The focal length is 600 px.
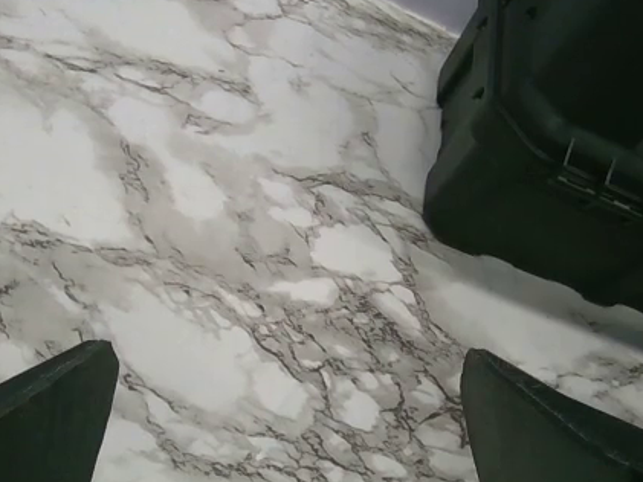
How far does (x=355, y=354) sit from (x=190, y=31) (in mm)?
247

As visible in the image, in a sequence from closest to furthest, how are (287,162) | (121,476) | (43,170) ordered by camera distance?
(121,476) < (43,170) < (287,162)

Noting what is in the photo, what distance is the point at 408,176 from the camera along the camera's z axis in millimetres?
417

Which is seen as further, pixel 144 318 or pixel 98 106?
pixel 98 106

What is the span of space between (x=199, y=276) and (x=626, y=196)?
22.3 cm

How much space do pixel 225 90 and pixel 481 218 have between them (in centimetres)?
18.4

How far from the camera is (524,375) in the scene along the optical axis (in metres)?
0.123

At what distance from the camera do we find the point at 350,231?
0.374 meters

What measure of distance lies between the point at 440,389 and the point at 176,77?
254 mm

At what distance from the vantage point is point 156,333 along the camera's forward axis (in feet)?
0.973

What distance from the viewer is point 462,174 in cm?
35.4

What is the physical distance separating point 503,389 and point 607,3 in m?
0.214

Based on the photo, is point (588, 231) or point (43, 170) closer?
point (43, 170)

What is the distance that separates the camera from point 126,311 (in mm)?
297

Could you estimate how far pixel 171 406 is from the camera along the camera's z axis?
0.281 meters

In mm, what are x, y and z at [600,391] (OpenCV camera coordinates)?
(179, 97, 380)

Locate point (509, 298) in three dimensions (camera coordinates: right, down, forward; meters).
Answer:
(0.123, 0.038, 0.393)

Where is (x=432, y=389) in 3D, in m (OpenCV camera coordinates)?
(0.063, 0.085, 0.336)

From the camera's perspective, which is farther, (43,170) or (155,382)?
(43,170)

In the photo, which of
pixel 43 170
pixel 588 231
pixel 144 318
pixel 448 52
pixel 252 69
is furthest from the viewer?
pixel 448 52

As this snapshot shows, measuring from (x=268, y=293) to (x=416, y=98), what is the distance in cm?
21.4

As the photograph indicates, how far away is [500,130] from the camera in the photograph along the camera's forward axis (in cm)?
30.7

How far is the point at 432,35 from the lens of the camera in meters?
0.511
